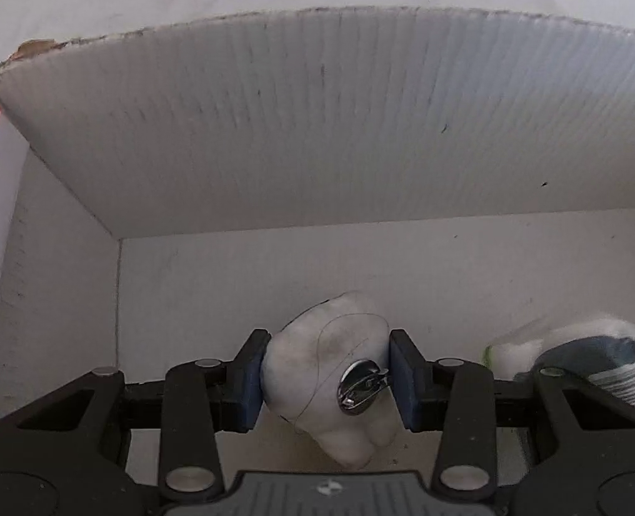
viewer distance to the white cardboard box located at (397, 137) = 0.140m
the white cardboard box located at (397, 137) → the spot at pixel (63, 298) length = 0.121m
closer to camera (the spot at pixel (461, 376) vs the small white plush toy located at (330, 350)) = the spot at pixel (461, 376)
